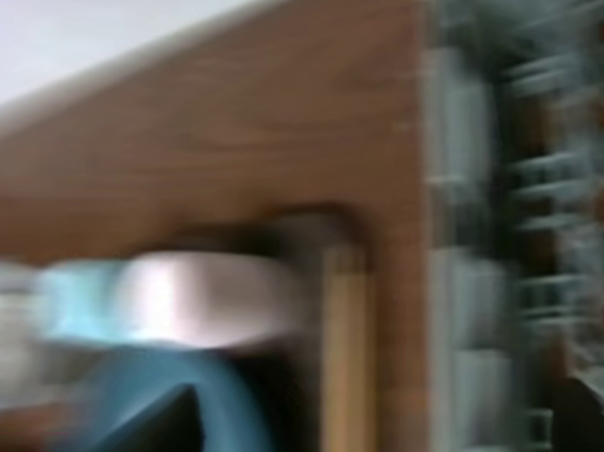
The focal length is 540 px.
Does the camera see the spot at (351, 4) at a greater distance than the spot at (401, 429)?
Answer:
yep
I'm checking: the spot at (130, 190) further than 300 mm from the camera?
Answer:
yep
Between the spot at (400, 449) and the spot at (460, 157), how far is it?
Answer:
approx. 188 mm
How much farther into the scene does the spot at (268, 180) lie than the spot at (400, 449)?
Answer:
approx. 122 mm
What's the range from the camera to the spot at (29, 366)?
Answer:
approx. 493 mm
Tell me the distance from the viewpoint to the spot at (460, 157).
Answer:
approx. 238 mm
